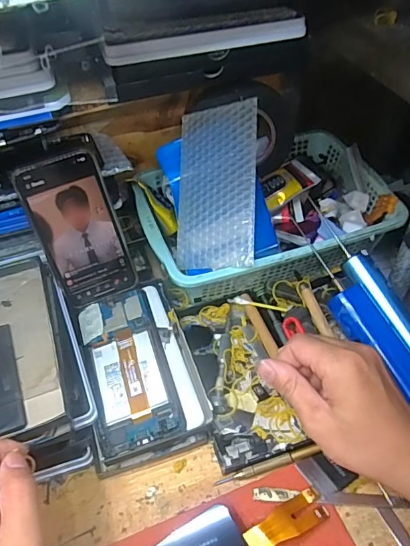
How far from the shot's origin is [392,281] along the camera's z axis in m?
0.463

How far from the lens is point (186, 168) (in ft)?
1.607

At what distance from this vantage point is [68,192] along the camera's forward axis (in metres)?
0.428

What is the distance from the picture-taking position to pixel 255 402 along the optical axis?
43.2cm

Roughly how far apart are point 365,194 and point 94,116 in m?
0.316

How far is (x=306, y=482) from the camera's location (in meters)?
0.381

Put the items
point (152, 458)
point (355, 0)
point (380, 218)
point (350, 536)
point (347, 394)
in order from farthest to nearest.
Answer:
point (380, 218), point (355, 0), point (152, 458), point (350, 536), point (347, 394)

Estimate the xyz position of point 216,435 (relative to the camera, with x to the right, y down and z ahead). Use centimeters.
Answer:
(1.0, 14.5, 41.3)

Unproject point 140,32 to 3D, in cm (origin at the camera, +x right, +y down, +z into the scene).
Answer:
(-5.2, -19.4, 37.7)

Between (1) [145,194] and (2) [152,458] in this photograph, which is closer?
(2) [152,458]

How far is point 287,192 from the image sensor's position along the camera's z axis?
1.709 feet

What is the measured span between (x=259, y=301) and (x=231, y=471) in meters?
0.181

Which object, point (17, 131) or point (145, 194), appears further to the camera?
point (145, 194)

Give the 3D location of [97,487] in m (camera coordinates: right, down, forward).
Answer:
(-0.091, 0.182, 0.391)

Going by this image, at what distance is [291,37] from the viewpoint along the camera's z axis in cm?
41.6

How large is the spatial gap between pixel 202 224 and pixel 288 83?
0.690 ft

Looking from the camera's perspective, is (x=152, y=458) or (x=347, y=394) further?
(x=152, y=458)

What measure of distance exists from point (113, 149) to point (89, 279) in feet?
0.438

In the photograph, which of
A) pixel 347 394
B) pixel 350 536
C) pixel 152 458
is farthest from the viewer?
pixel 152 458

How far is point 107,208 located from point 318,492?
311 mm

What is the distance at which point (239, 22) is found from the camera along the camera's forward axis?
1.303ft

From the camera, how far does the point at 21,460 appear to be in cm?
31.4

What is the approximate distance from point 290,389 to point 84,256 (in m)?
0.236
